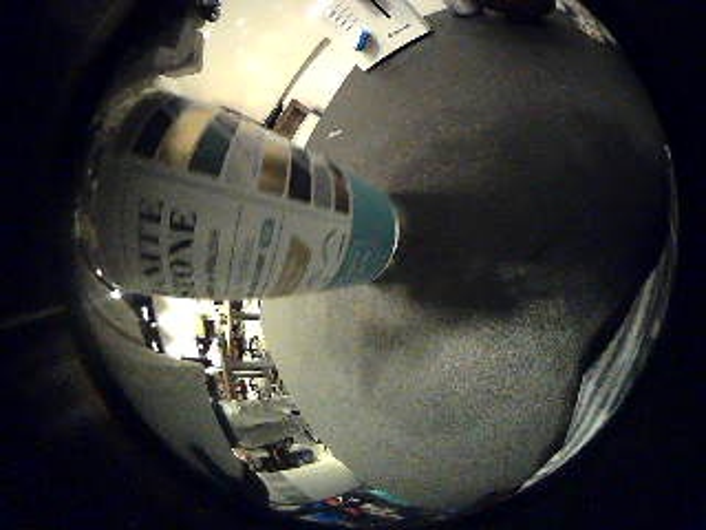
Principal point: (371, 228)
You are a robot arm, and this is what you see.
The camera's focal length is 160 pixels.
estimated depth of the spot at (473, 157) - 91 millimeters
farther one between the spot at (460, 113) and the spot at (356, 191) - The spot at (460, 113)
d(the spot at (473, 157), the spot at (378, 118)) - 134 millimeters
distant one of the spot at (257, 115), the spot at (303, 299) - The spot at (257, 115)
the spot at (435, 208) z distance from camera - 100 millimeters
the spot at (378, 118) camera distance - 177 millimeters
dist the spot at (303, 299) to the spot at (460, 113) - 235 millimeters
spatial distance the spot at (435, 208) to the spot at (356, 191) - 51 millimeters
